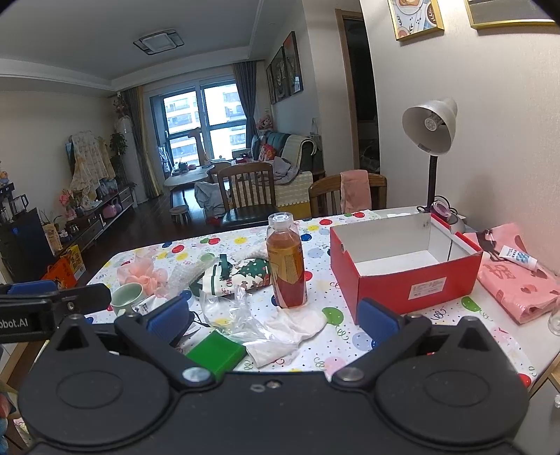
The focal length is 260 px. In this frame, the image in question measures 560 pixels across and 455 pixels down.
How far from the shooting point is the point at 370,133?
166.19 inches

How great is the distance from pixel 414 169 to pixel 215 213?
2117mm

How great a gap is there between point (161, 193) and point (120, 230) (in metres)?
1.597

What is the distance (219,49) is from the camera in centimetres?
330.4

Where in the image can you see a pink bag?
(518, 280)

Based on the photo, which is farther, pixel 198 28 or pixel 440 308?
pixel 198 28

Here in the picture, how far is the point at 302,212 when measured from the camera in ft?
7.196

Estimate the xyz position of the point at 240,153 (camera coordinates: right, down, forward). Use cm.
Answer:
(-62.5, -149.7, 447.3)

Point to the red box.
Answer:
(406,270)

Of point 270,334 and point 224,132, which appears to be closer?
point 270,334

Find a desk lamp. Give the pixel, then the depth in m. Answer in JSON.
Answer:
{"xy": [431, 130], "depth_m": 0.504}

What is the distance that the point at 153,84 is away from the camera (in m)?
3.796

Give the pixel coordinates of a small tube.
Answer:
(516, 256)

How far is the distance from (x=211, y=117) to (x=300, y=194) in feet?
10.552

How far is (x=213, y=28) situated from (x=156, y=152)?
2.626 metres

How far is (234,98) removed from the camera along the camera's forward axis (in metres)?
4.257

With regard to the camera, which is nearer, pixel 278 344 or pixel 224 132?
pixel 278 344

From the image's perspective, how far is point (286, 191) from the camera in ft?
6.859

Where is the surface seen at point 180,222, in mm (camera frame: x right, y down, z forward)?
(-1208, -195, 3176)

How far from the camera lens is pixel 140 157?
4.159 metres

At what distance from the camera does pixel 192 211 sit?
3430mm
